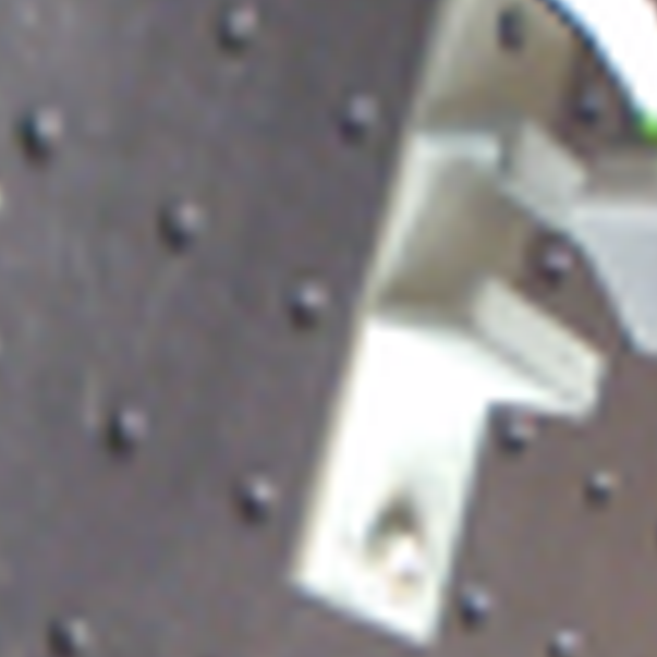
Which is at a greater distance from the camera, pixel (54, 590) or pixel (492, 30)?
pixel (492, 30)

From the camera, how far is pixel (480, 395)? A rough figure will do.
0.22 m

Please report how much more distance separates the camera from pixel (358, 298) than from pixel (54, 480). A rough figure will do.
0.03 m

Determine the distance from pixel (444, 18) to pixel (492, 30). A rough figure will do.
0.01 m

